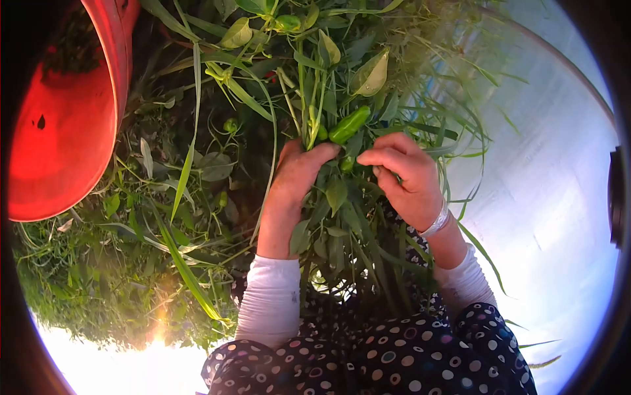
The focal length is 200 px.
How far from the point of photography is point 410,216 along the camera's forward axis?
8.52 inches

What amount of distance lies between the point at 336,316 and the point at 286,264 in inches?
8.38

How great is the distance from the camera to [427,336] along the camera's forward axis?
0.14m

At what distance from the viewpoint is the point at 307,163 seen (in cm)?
23.0

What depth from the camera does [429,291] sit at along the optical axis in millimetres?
309

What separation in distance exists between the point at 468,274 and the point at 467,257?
0.03m

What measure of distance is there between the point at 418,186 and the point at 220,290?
0.35m

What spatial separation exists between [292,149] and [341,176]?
0.07 metres

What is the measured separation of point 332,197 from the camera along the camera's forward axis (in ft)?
0.78

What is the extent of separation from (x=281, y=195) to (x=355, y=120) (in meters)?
0.12

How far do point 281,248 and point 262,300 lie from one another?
7.9cm

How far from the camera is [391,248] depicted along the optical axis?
0.36m

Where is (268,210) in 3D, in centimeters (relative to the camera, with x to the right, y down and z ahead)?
(-5.9, 1.5, 23.8)

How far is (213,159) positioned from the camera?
0.912 feet

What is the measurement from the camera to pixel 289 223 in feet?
0.83

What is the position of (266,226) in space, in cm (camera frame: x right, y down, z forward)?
(-6.2, 3.4, 24.1)

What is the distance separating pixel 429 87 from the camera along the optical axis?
483 millimetres

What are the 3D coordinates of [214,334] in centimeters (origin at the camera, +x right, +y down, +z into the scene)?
(-26.2, 34.8, 38.0)
